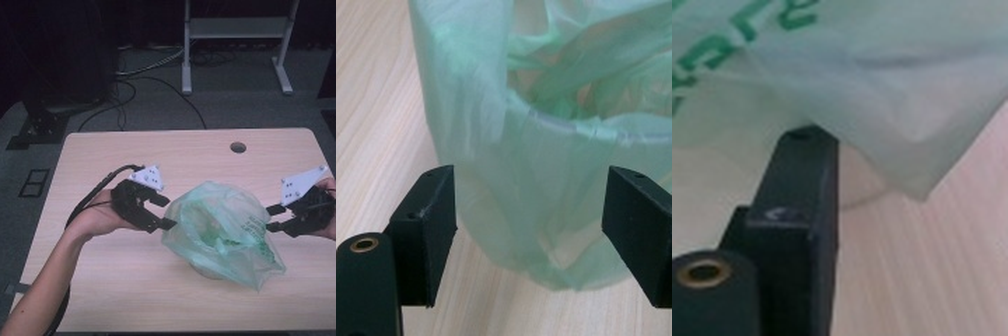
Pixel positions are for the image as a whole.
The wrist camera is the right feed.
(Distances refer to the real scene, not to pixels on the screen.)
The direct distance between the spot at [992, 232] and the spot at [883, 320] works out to 5 centimetres.
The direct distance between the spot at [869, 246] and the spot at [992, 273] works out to 5 centimetres.
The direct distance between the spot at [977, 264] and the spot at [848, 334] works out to 5 centimetres.
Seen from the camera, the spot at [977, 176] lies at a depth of 25 centimetres.
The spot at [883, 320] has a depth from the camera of 23 centimetres.
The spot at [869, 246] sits 24 centimetres from the camera.
